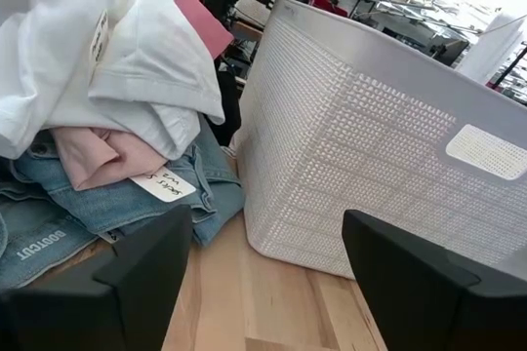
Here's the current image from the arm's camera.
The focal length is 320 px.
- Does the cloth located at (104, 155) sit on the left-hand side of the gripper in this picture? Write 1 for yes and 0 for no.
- 1
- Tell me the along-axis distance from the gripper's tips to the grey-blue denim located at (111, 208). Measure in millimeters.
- 127 mm
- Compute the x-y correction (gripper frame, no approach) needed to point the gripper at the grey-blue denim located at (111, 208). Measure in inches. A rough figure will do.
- left 4 in / down 2 in
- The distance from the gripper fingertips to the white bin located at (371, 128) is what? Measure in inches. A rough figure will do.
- 7 in
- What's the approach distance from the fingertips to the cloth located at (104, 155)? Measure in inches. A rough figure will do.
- 5 in
